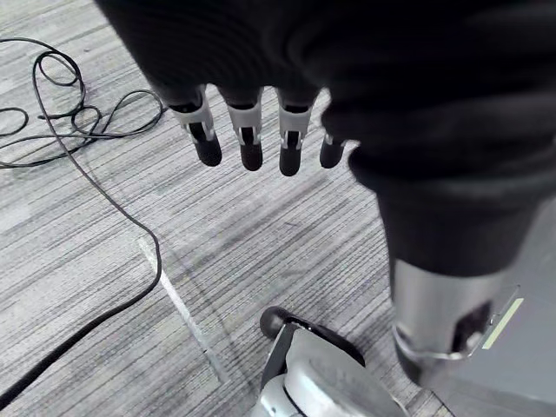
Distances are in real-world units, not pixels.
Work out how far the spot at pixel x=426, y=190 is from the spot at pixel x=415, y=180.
~0.006m
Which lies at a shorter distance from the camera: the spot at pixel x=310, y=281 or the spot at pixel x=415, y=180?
The spot at pixel x=415, y=180
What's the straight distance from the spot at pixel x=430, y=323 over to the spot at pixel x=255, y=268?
~0.369m
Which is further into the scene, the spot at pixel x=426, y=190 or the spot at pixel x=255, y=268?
The spot at pixel x=255, y=268
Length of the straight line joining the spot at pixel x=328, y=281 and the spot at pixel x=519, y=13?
~0.468m
